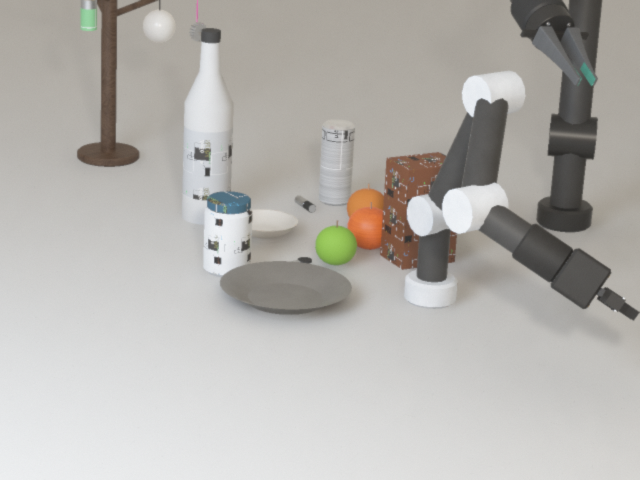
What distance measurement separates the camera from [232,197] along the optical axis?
96.17 inches

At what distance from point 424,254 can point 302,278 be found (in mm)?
187

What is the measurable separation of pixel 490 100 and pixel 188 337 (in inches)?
19.72

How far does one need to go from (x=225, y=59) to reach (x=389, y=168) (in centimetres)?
123.9

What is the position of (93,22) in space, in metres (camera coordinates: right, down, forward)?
(-0.365, -0.350, 2.744)

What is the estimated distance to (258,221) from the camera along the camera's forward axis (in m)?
2.669

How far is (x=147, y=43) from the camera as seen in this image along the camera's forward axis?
12.413ft

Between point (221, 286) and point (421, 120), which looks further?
point (421, 120)

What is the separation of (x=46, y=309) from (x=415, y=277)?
1.683 feet

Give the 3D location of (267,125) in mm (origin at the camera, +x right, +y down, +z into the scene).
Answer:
(-99, -216, 3210)

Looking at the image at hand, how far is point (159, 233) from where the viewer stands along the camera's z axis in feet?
8.579

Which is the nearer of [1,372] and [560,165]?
[1,372]

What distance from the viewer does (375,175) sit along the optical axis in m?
2.948

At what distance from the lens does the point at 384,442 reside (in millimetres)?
1978

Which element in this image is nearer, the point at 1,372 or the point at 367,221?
the point at 1,372

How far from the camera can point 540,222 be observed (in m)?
2.732

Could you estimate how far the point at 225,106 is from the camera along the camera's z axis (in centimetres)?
261.2

